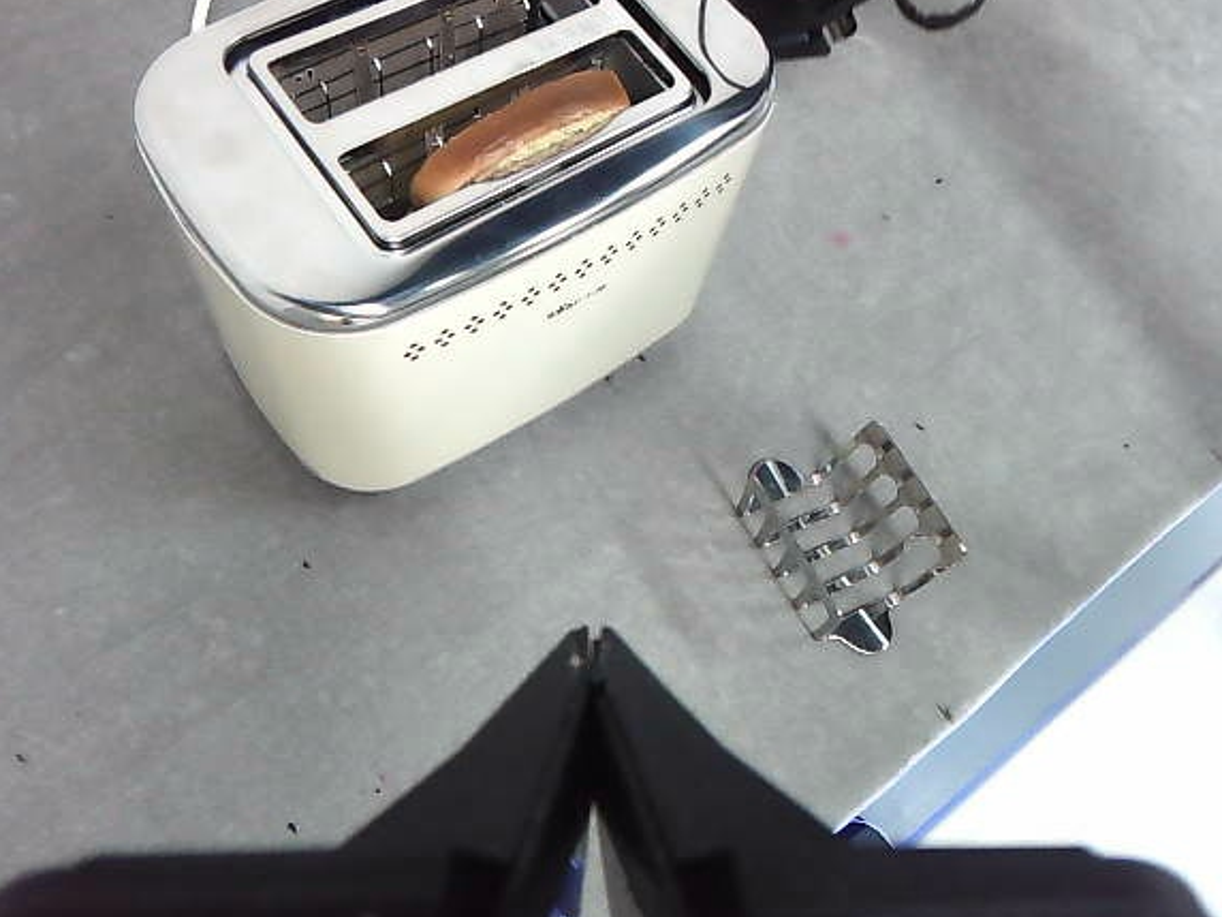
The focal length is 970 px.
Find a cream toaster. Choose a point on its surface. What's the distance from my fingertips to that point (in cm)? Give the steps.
Where the fingertips would meet: pixel (598, 698), depth ≈ 12.3 cm
Cream toaster: pixel (449, 272), depth ≈ 35.1 cm
Ahead = object depth - fingertip depth = 35.1 - 12.3 = 22.8 cm
Right of the fingertips ≈ -5.2 cm
Down from the fingertips ≈ -9.9 cm
Distance = √(ahead² + right² + down²) = √(22.8² + (-5.2)² + (-9.9)²) = 25.4 cm
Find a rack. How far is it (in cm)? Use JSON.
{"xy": [847, 535], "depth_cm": 52.6}
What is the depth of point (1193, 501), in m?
0.57
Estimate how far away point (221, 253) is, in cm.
34.4
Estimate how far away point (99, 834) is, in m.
0.42
